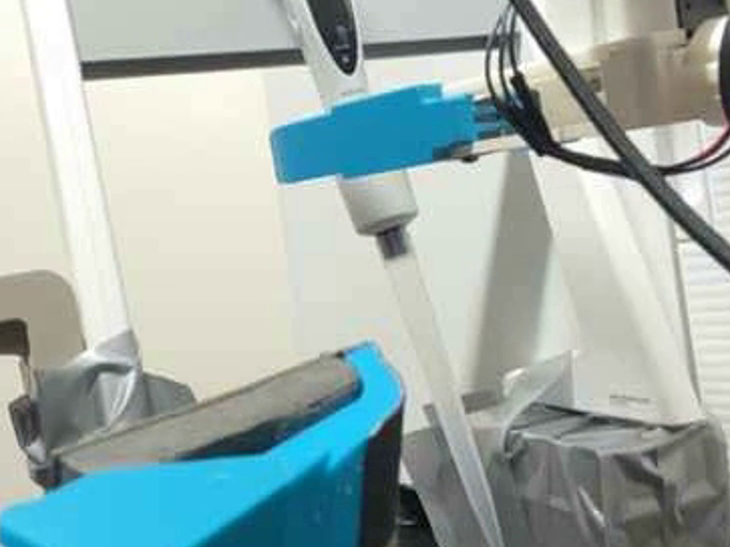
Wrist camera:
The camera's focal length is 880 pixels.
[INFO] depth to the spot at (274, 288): 42.5in
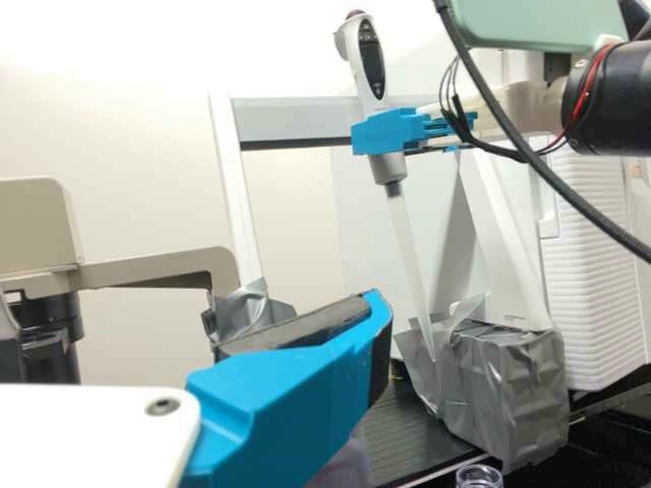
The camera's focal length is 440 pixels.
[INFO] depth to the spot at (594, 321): 18.2in
